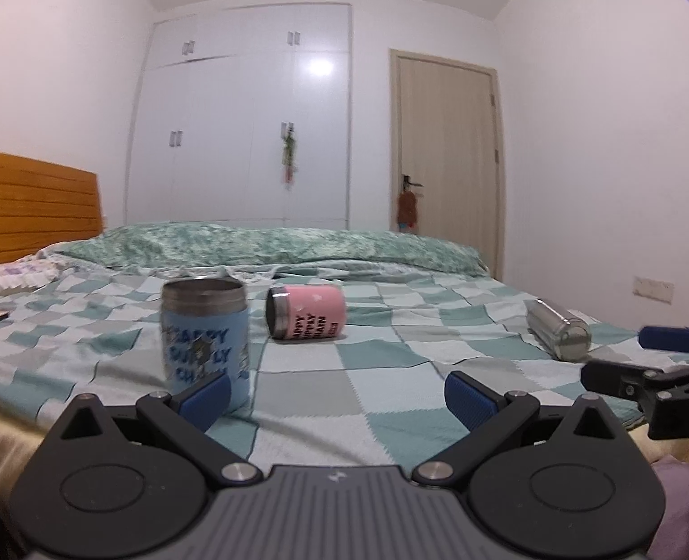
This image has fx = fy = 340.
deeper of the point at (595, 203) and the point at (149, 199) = The point at (149, 199)
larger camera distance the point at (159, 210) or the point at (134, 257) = The point at (159, 210)
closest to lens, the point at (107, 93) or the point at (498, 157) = The point at (107, 93)
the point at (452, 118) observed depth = 2.22 metres
